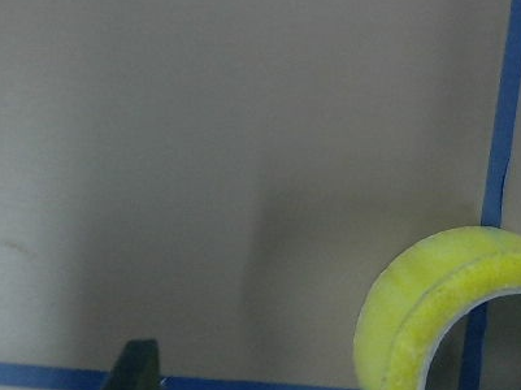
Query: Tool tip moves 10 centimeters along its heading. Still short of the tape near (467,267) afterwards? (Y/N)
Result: N
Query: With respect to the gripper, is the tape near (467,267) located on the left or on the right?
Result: right
